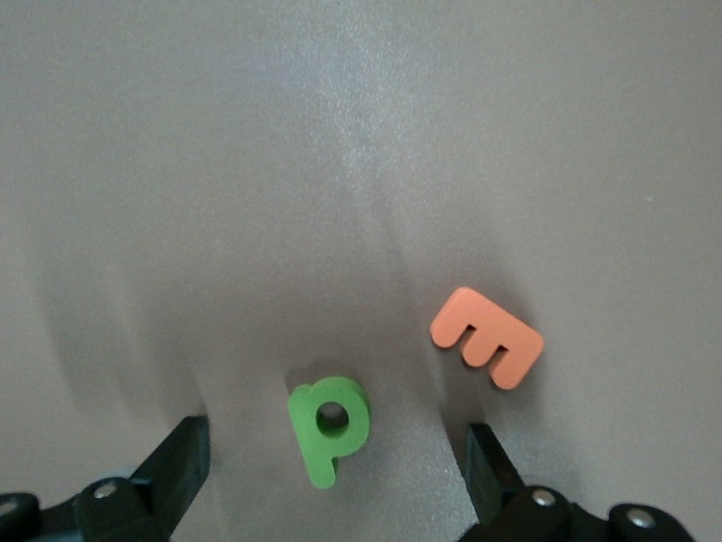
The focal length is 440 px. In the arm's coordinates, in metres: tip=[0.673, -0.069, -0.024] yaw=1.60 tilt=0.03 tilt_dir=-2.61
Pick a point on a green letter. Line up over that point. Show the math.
Green letter: at (328, 426)
Going straight down, the gripper lands at: (337, 441)
Error right in the image ≈ -0.001 m
Error up in the image ≈ 0.014 m
Image right, in the arm's axes = (cos(yaw), sin(yaw)) = (cos(1.60), sin(1.60)) = (-0.029, 1.000)
Image up, in the arm's axes = (-sin(yaw), cos(yaw)) = (-1.000, -0.029)
Move = error right * image right + error up * image up = -0.001 * (-0.029, 1.000) + 0.014 * (-1.000, -0.029) = (-0.014, -0.001) m
Target = tip + move = (0.673, -0.069) + (-0.014, -0.001) = (0.659, -0.070) m
Distance to move = sqrt((-0.014)^2 + (-0.001)^2) = 0.014 m
Lined up to begin with (within 0.02 m)? 0.014 < 0.02, so yes
